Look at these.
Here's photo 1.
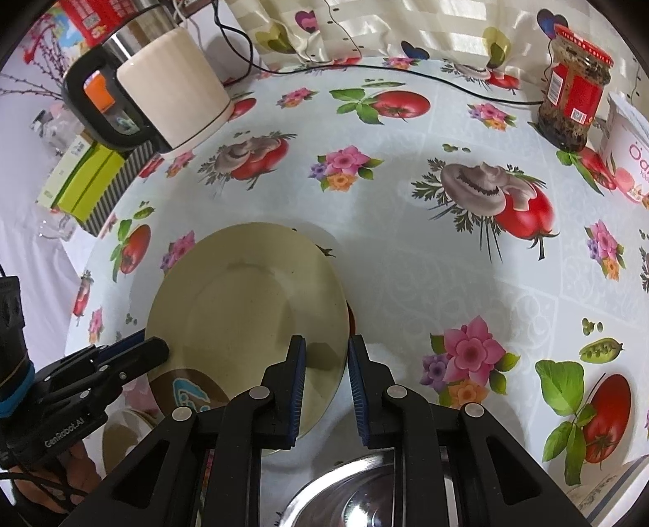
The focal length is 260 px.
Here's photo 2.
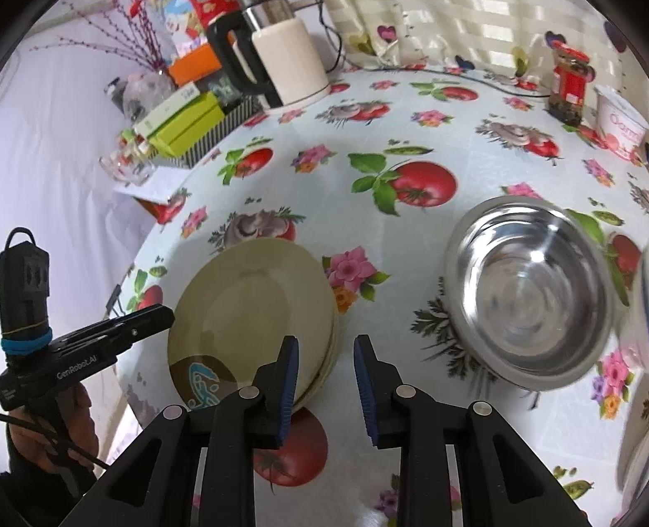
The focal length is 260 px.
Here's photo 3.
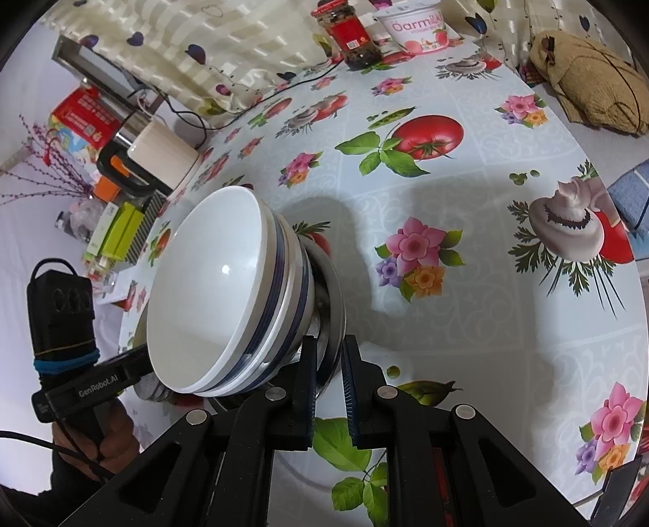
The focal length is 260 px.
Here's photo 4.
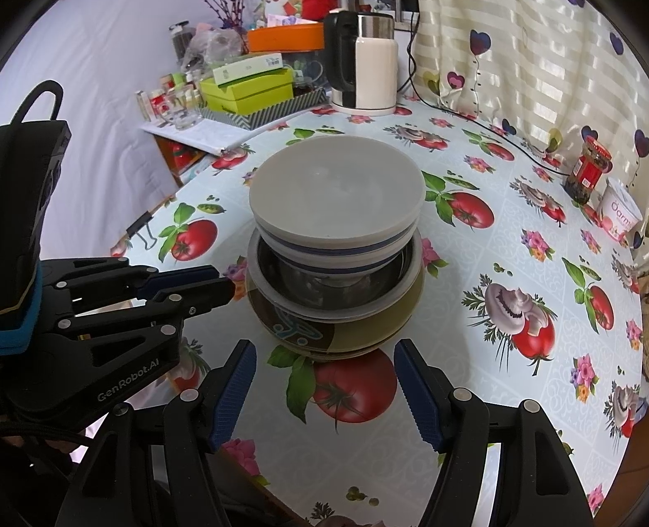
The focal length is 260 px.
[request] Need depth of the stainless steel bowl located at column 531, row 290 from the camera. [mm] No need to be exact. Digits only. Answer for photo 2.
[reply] 141
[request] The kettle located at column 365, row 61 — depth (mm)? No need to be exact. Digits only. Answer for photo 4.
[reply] 373
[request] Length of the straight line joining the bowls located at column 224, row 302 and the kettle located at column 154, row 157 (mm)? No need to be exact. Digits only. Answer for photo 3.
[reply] 516
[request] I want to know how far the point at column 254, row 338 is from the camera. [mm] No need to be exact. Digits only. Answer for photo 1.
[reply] 144
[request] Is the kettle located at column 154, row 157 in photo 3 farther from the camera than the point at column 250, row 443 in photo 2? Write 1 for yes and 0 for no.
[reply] 1
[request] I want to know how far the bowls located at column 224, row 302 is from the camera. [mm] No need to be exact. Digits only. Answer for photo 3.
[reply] 150
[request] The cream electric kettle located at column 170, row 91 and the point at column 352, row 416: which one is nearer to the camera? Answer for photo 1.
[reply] point at column 352, row 416
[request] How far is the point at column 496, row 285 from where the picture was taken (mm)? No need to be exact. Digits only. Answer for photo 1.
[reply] 133
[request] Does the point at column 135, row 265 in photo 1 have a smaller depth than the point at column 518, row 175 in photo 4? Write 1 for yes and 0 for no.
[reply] 1
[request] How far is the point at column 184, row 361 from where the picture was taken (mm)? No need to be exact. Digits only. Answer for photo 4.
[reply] 196
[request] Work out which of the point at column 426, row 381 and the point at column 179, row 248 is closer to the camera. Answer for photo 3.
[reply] point at column 426, row 381
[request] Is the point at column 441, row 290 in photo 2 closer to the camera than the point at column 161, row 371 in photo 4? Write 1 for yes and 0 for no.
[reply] 0
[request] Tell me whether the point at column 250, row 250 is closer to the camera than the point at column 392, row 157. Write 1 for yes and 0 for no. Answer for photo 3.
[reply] 1
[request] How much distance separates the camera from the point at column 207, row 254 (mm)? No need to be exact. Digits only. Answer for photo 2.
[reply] 274
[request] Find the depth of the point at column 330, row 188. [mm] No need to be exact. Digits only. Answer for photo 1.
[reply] 198
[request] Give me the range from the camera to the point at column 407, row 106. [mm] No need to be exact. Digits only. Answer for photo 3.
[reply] 227
